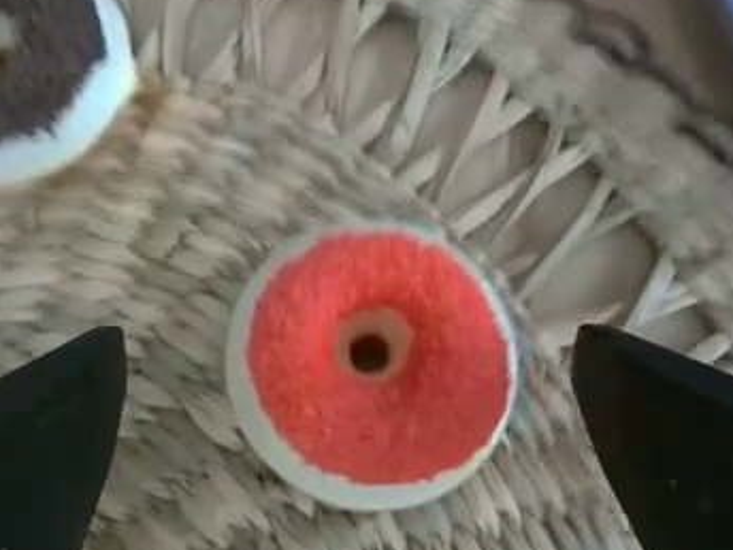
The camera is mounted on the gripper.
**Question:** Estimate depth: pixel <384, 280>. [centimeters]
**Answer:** 11.6

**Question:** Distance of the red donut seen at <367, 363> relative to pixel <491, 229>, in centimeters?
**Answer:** 4.3

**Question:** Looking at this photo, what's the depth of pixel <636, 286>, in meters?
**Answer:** 0.144

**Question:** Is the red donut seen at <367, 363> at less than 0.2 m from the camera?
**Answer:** yes

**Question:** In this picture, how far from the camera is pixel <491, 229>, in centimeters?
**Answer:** 14.3

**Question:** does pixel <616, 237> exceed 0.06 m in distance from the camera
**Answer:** yes

